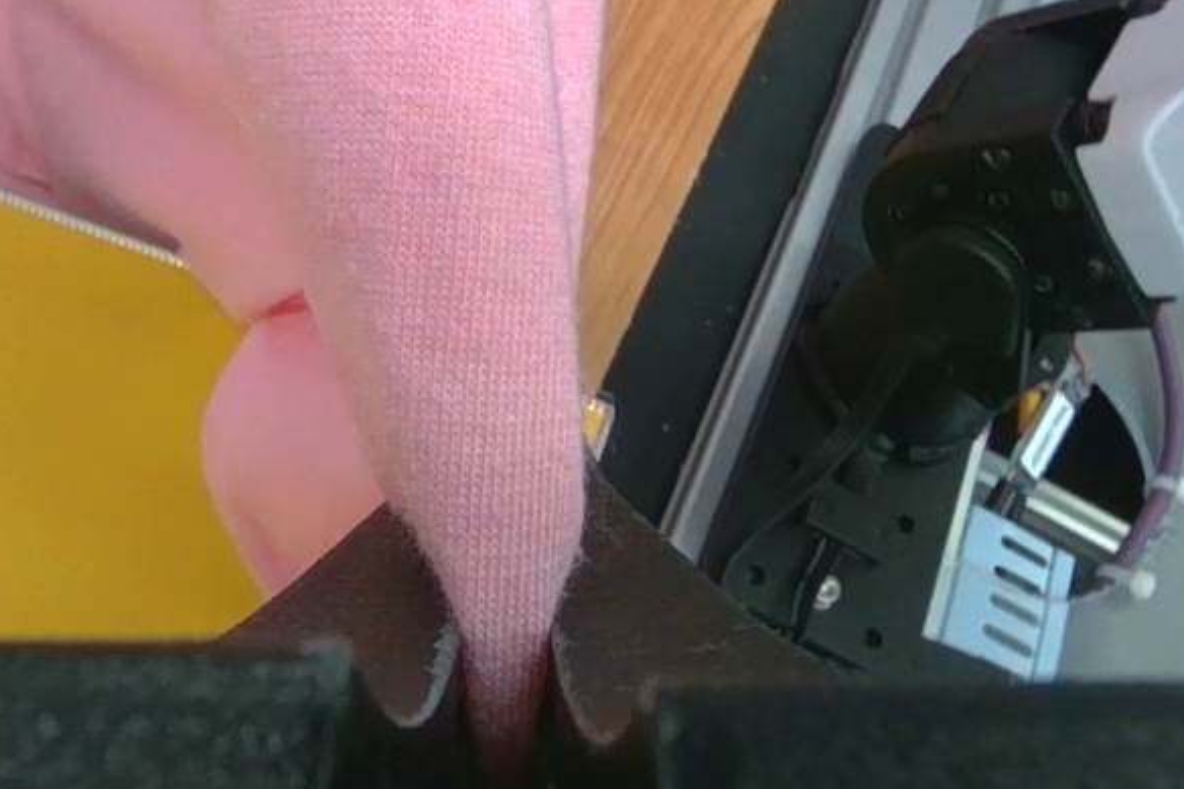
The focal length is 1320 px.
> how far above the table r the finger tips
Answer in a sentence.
I'd estimate 0.229 m.
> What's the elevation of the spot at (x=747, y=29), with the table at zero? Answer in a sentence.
It's 0.000 m up.
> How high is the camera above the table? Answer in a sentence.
It's 0.363 m up.
